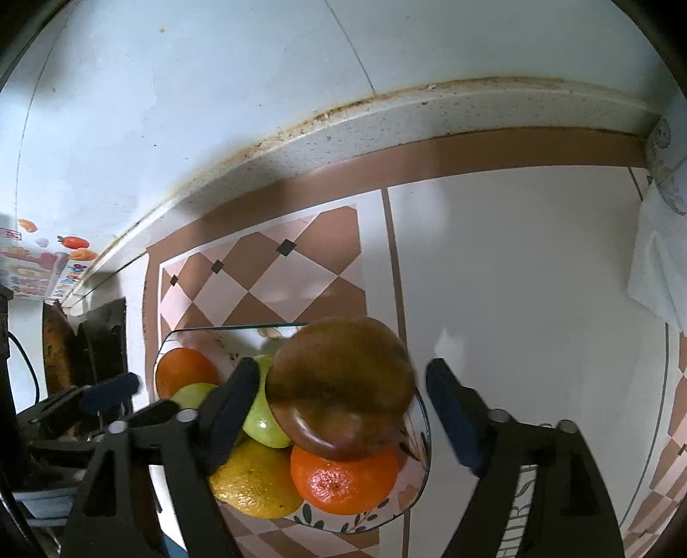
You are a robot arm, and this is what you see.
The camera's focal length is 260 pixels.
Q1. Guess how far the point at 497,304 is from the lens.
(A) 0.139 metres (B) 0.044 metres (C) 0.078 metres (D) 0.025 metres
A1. A

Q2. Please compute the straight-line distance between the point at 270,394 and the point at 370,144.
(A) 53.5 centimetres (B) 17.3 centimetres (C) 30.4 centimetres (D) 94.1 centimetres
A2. B

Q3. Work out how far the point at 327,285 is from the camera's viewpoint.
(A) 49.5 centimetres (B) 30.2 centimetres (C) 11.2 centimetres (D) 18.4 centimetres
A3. D

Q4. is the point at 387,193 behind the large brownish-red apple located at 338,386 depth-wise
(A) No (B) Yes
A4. B

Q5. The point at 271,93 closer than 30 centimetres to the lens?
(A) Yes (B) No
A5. A

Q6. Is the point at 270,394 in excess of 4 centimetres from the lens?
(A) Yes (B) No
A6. A

